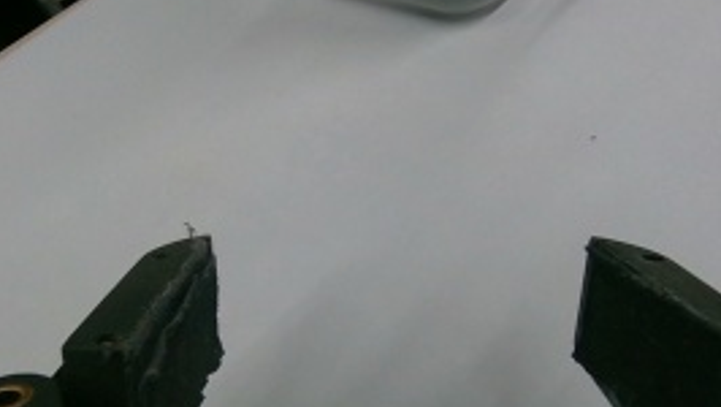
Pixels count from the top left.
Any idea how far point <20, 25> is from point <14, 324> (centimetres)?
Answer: 153.7
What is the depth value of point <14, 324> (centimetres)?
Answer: 20.7
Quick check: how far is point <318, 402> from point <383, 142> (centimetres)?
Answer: 10.3
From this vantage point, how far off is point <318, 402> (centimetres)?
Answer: 16.1
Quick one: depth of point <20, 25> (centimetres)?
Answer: 147.2
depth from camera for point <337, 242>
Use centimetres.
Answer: 19.7
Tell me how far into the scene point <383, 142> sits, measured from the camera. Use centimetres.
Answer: 22.4
